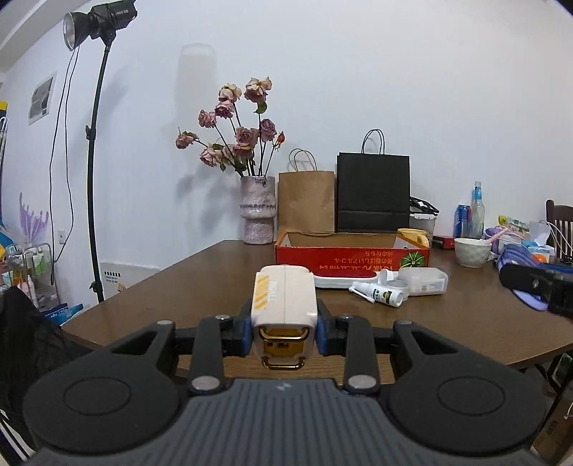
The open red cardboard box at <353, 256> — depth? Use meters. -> The open red cardboard box at <353, 256> sits about 0.525 meters away.
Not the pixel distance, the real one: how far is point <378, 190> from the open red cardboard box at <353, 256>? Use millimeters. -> The distance is about 426 millimeters.
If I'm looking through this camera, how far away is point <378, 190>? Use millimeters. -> It's 857 millimeters away.
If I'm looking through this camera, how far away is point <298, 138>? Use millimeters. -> Around 975 millimeters.
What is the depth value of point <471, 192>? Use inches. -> Close to 35.4 inches.
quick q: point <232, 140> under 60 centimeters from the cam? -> no
